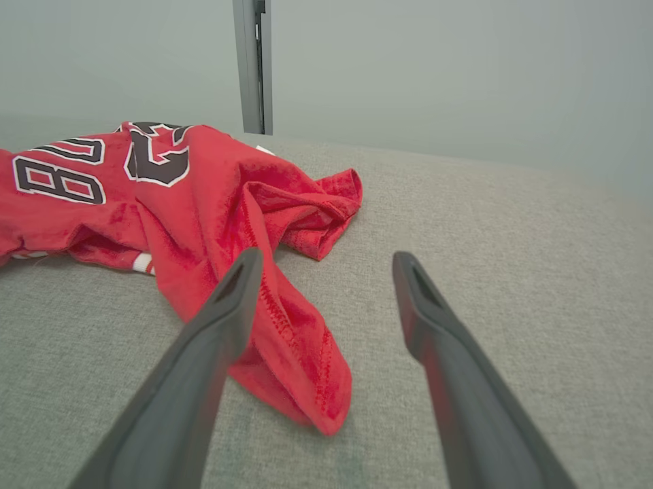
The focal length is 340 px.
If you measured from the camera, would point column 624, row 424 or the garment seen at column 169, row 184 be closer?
point column 624, row 424

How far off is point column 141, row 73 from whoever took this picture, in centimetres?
That's 65.3 centimetres.

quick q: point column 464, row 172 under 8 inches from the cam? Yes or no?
no

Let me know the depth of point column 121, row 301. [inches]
It's 7.6 inches away.

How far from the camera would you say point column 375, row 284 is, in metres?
It's 0.214 metres away.

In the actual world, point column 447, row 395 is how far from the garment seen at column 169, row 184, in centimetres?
Close to 20.2 centimetres.

